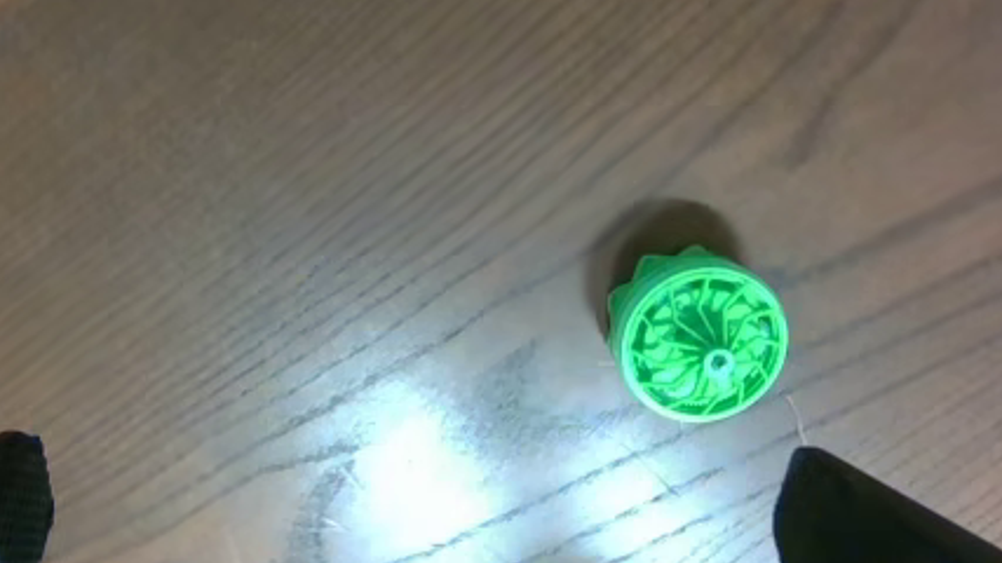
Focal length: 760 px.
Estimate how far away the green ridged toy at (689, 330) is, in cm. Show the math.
True size ~ 5.3 cm
Opposite edges: (632, 277), (760, 395)
Apparent size = sqrt((760 - 632)**2 + (395 - 277)**2) = 174 px
Distance from the camera = focal length * true size / apparent size = 760 * 5.3 / 174 = 23.1 cm
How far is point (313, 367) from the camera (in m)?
0.26
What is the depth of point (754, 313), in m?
0.23
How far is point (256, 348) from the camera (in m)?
0.26
